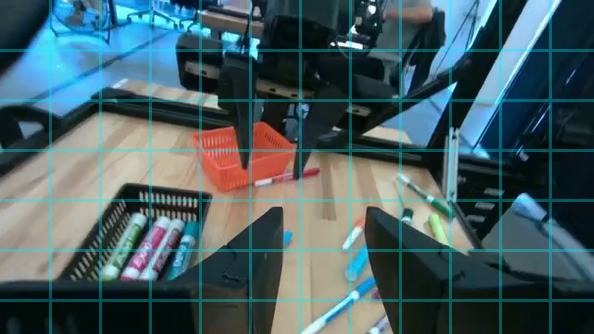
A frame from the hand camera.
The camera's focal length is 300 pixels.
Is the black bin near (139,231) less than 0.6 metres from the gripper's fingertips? yes
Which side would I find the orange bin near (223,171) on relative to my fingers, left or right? left
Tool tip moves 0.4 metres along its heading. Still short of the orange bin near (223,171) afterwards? no
